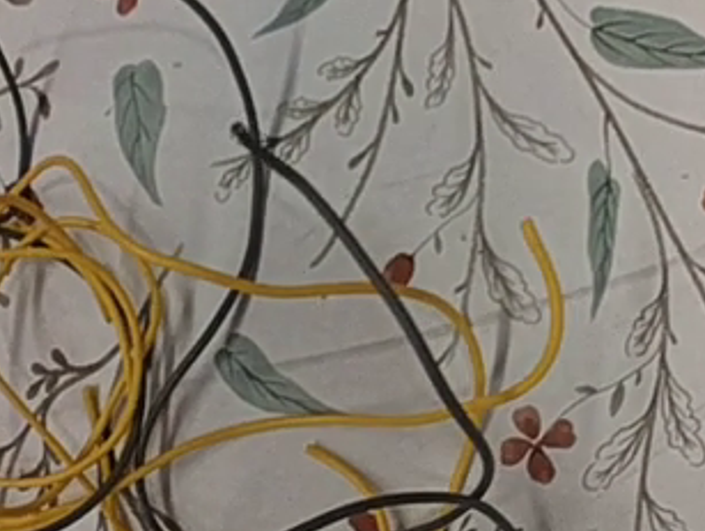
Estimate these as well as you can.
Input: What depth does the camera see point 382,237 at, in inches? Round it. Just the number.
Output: 6
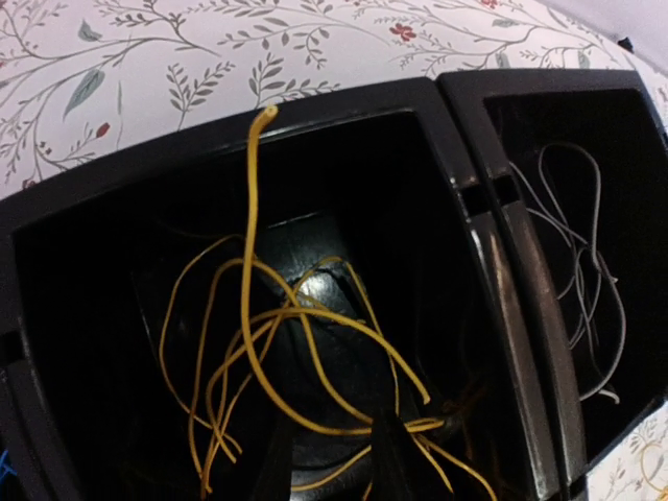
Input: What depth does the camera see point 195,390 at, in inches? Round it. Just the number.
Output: 5
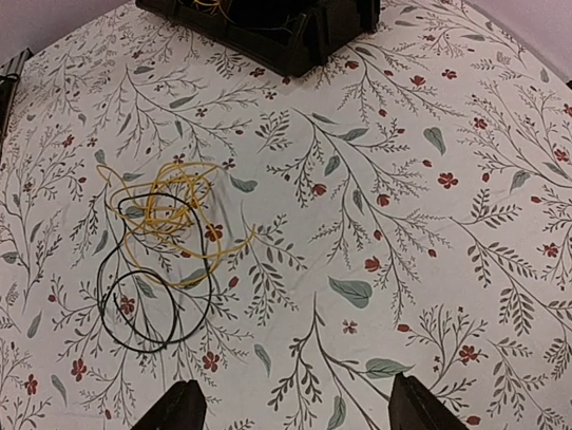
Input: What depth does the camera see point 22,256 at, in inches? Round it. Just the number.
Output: 12
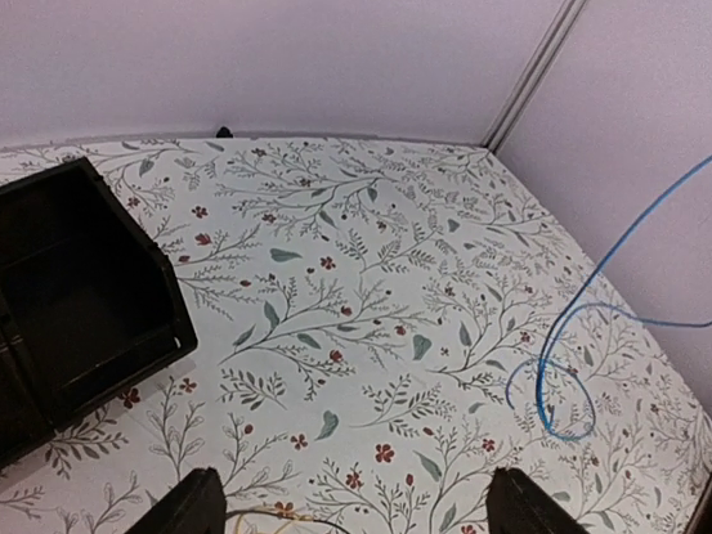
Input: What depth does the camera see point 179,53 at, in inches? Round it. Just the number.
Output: 18
